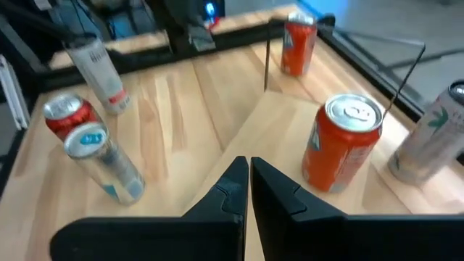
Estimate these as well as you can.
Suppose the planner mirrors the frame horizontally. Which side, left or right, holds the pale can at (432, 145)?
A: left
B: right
A: left
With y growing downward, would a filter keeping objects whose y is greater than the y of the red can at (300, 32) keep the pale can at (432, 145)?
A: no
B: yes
B: yes
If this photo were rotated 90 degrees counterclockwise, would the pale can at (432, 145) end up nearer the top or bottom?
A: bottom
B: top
B: top
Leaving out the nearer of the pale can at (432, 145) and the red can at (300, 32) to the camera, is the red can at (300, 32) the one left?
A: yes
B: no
A: yes
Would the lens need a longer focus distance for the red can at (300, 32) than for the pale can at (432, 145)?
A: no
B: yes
B: yes
